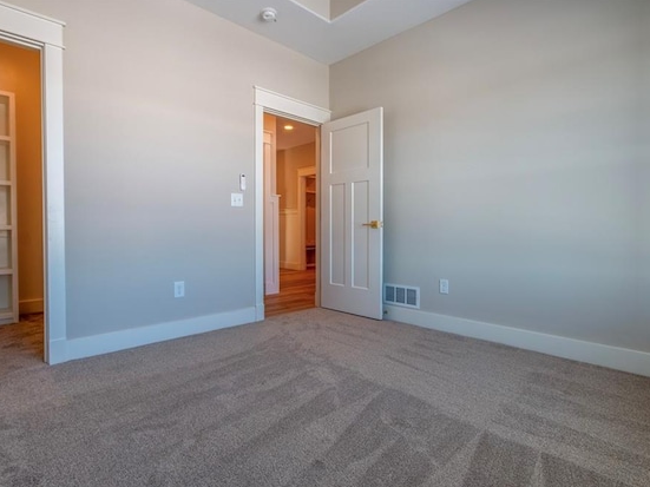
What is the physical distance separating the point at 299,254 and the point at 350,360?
5.13 m

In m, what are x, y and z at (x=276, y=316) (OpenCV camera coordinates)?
(-0.48, 0.73, 3.39)

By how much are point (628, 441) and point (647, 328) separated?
3.26 ft

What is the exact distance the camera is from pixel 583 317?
7.30ft

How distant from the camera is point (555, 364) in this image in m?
2.16

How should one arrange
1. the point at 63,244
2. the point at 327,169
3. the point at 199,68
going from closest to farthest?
the point at 63,244, the point at 199,68, the point at 327,169

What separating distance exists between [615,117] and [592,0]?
2.52 feet

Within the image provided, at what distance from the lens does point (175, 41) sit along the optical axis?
264 centimetres

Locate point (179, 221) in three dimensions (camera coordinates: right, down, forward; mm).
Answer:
(-1147, -177, 2696)

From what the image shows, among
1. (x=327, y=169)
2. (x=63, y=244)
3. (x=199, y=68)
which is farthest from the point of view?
(x=327, y=169)

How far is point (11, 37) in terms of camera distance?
79.0 inches

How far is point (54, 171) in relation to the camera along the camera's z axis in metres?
2.13

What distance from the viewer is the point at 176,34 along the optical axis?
2.64 m

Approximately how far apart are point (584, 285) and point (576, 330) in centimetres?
31

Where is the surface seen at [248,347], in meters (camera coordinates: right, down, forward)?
(-0.56, 0.75, 2.47)

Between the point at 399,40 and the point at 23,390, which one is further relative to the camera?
the point at 399,40

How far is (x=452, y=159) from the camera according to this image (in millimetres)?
2840

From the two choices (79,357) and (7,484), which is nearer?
(7,484)

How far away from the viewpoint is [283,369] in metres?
2.07

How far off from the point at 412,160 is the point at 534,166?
1006 millimetres

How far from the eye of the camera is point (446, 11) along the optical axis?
2.82 metres

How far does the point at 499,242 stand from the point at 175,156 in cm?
258

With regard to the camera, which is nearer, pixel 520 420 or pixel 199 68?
pixel 520 420
